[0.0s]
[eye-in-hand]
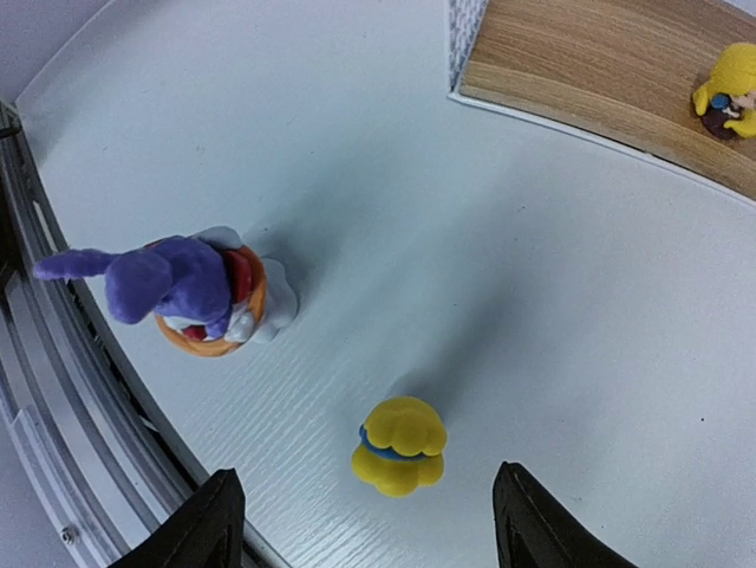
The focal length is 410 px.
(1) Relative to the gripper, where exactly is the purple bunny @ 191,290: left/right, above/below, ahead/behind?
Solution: Left: 2.0 in, up: 1.5 in, forward: 1.5 in
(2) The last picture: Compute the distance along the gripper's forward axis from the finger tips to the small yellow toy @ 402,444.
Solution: Around 0.9 in
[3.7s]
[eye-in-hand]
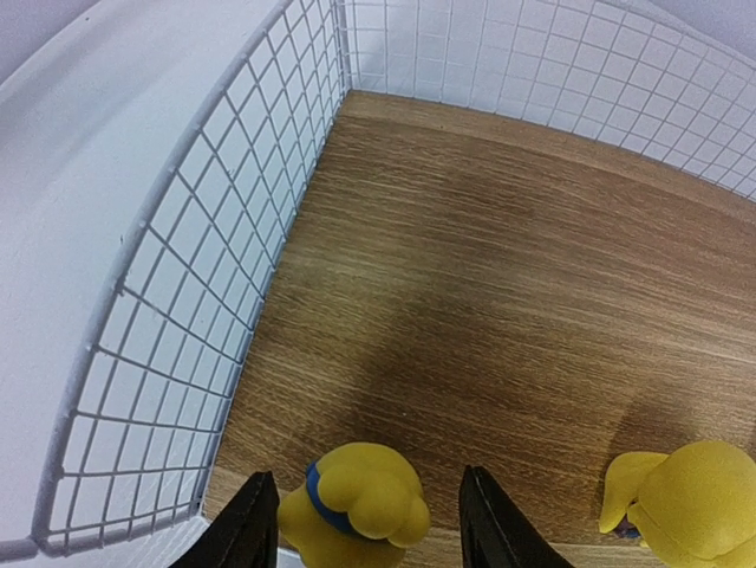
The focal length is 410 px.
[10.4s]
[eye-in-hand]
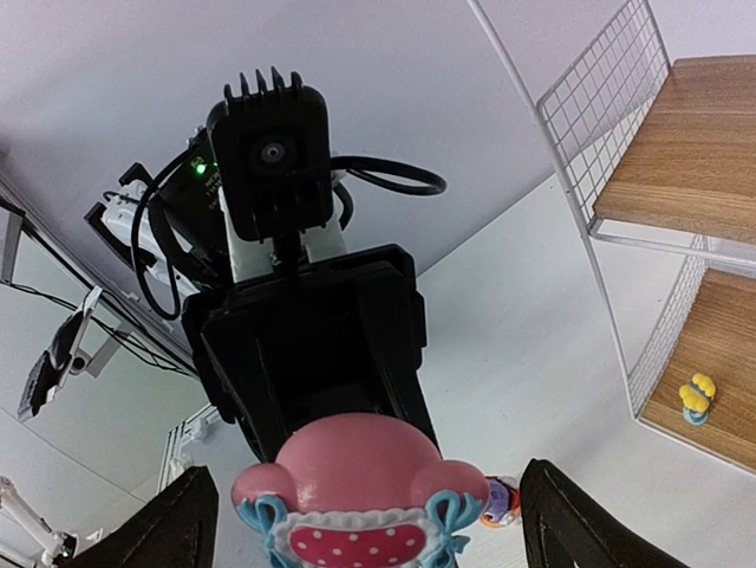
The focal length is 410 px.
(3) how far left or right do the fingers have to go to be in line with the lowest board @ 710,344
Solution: Right: 13.0 in
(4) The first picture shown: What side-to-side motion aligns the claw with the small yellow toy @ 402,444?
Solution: Right: 0.4 in
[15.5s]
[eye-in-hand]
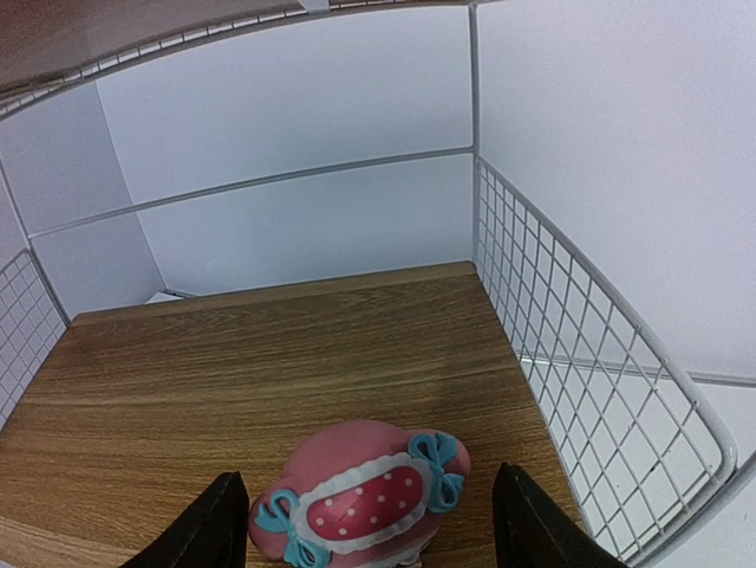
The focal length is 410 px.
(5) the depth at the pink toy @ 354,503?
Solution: Around 3.0 in
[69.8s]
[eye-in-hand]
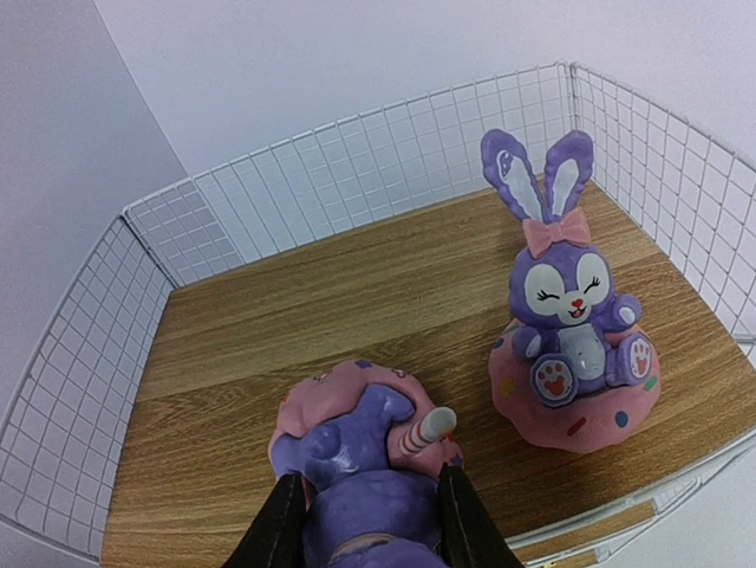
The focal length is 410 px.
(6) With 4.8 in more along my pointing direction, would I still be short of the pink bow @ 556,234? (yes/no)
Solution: No
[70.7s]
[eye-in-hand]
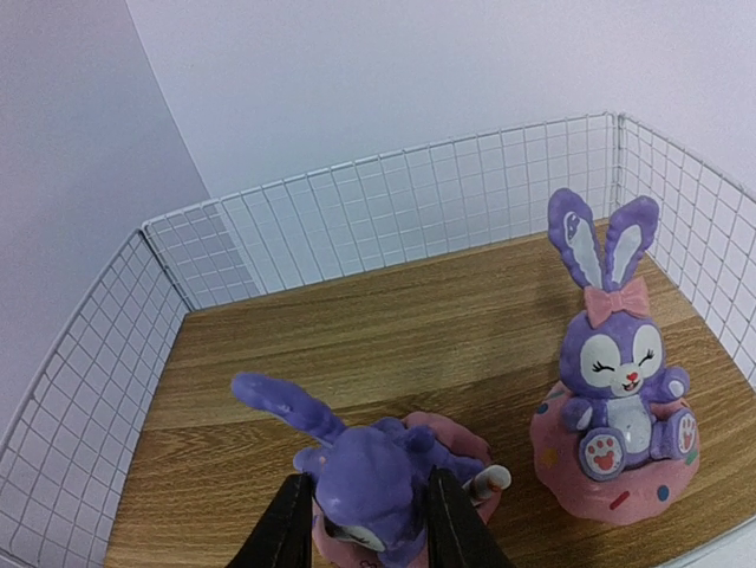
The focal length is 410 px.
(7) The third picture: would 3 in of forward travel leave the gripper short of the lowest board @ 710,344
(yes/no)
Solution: Yes
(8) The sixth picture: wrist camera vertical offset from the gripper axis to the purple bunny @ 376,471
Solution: Up: 0.6 in
